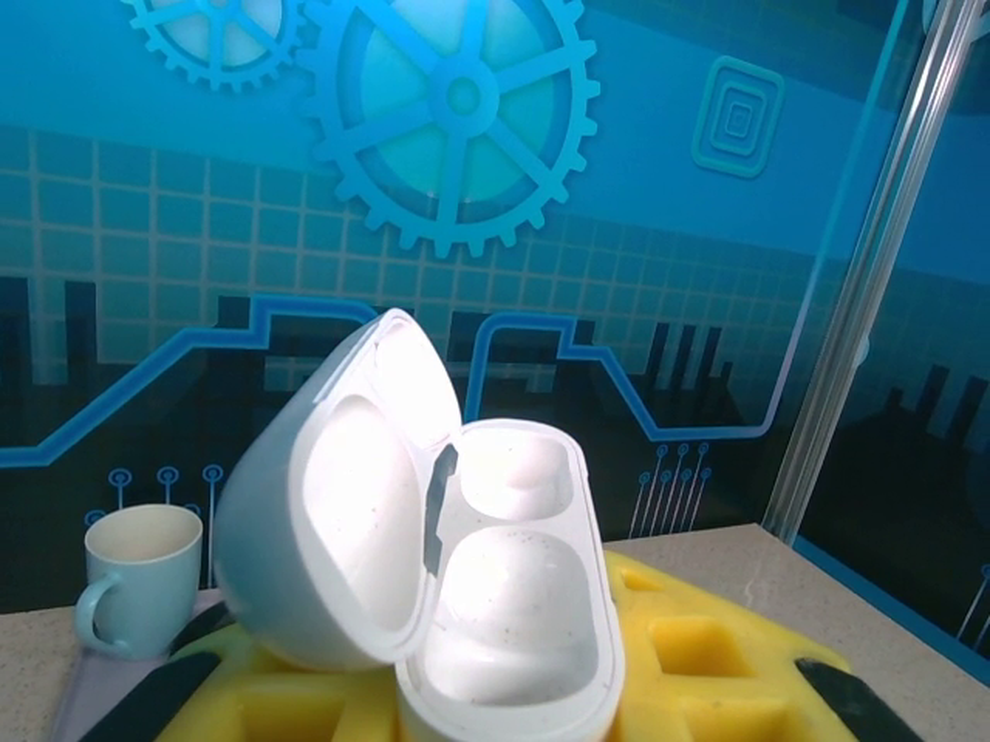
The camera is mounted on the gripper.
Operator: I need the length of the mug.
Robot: 121 millimetres
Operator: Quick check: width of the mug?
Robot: 83 millimetres
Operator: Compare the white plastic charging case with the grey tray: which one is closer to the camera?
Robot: the white plastic charging case
